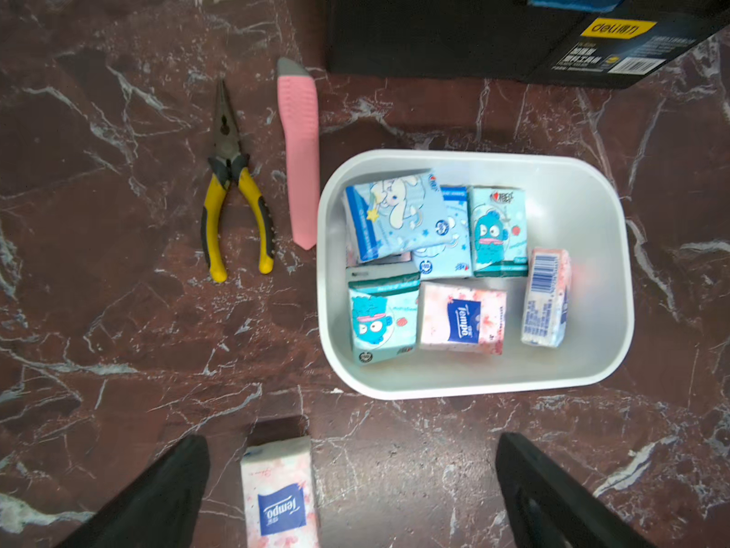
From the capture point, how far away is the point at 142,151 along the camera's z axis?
0.25 metres

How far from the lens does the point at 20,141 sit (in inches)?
9.24

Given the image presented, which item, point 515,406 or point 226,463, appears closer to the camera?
point 226,463

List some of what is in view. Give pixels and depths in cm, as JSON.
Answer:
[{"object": "storage box", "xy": [598, 331], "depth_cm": 26.4}, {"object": "worktop", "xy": [56, 331], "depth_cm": 22.9}, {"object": "pink utility knife", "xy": [299, 155], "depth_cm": 26.4}]

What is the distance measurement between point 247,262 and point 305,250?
0.05 m

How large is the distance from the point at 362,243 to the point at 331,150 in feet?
0.36

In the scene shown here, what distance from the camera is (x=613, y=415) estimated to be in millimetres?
315

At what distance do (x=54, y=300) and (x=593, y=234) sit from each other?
0.45m

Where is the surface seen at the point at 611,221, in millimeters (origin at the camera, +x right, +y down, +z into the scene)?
(200, -40, 259)

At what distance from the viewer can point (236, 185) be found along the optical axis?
264mm

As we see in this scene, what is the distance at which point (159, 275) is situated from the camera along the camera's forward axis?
0.809 ft

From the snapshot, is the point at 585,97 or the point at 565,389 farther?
the point at 585,97

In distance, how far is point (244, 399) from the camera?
0.25 meters

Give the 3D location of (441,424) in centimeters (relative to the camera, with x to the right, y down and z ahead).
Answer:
(6.9, 12.7, 28.2)

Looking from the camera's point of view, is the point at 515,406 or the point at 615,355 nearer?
the point at 615,355

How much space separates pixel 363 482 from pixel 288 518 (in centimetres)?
6.8

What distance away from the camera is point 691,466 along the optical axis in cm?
32.7

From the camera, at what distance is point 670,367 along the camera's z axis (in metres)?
0.33
